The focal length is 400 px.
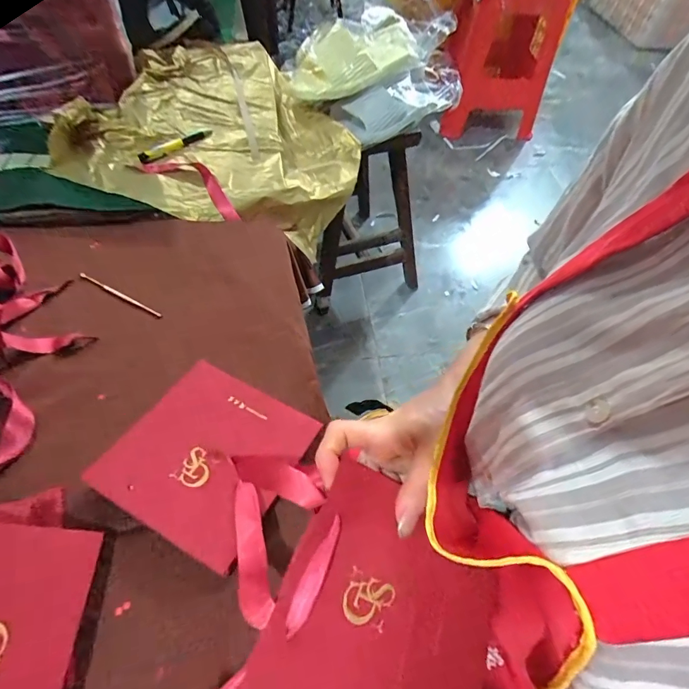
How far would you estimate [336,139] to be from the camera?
0.705 meters

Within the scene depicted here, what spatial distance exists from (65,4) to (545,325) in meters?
0.699

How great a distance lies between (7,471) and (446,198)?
1489mm

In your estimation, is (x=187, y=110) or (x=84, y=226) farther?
(x=187, y=110)

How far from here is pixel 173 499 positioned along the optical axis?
0.316 meters

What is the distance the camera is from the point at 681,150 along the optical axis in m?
0.184

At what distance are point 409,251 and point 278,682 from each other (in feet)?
3.332

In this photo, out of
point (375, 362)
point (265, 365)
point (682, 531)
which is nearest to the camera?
point (682, 531)

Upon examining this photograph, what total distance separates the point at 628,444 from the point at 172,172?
2.069 feet

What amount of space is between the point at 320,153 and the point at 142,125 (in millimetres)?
282

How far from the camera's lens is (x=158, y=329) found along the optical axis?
0.435m

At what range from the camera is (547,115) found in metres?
1.829

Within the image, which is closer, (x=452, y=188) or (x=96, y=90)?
(x=96, y=90)

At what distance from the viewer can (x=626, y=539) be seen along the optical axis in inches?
5.68

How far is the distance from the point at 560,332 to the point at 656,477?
72 mm

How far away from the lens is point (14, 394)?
0.368 meters

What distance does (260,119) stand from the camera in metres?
0.679

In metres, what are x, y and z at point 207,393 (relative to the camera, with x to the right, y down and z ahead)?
(-0.127, 0.046, 0.375)

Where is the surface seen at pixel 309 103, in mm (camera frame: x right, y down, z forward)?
(-64, -439, 735)

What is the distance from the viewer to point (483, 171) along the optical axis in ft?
5.238

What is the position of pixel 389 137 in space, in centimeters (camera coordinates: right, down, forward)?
(8.8, -40.3, 78.5)

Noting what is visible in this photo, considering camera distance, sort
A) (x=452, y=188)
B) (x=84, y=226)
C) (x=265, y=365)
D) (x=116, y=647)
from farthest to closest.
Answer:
(x=452, y=188) > (x=84, y=226) > (x=265, y=365) > (x=116, y=647)

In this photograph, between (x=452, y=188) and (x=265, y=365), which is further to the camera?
(x=452, y=188)
